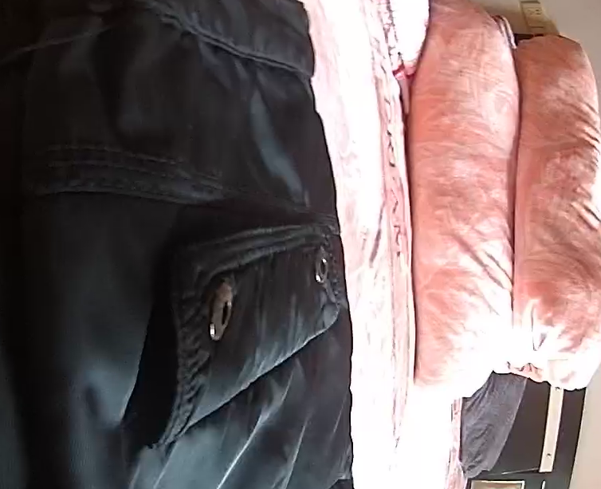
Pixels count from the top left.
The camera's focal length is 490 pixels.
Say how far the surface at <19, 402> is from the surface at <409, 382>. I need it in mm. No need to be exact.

I get 648 mm.

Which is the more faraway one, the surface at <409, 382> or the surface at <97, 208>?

My answer is the surface at <409, 382>.

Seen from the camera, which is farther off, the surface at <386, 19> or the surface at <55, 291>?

My answer is the surface at <386, 19>.

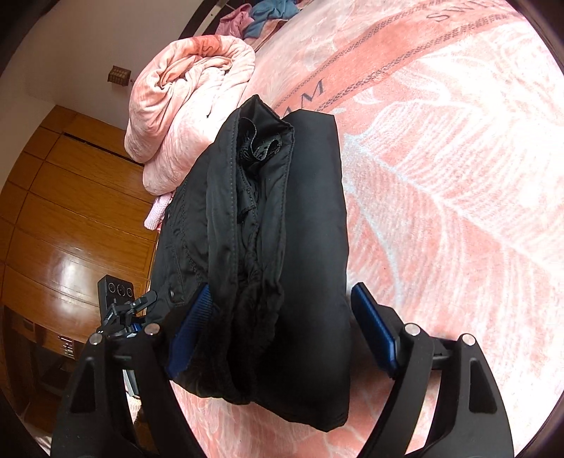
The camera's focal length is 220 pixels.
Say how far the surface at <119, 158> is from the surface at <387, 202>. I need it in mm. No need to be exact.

I get 2645 mm.

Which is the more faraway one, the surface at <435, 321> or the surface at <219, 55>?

My answer is the surface at <219, 55>.

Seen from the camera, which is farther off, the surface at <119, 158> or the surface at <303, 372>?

My answer is the surface at <119, 158>.

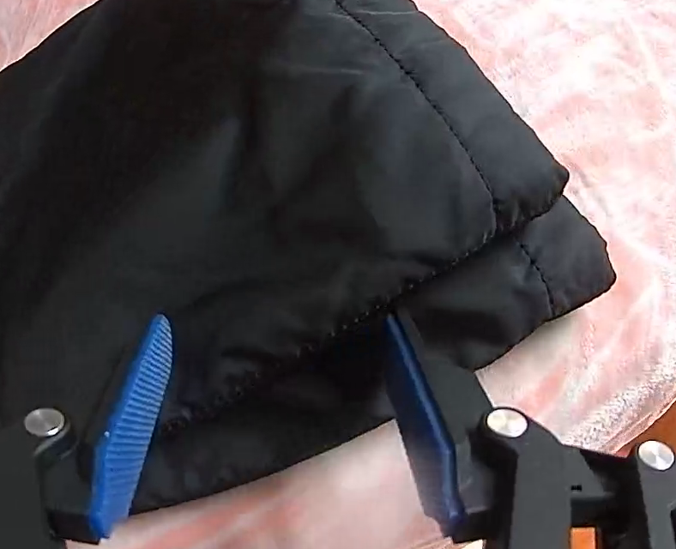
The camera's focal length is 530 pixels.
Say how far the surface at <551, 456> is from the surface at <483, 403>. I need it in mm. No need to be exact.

I get 19 mm.

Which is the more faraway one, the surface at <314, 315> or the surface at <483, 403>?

My answer is the surface at <314, 315>.

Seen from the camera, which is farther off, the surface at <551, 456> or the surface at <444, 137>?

My answer is the surface at <444, 137>.

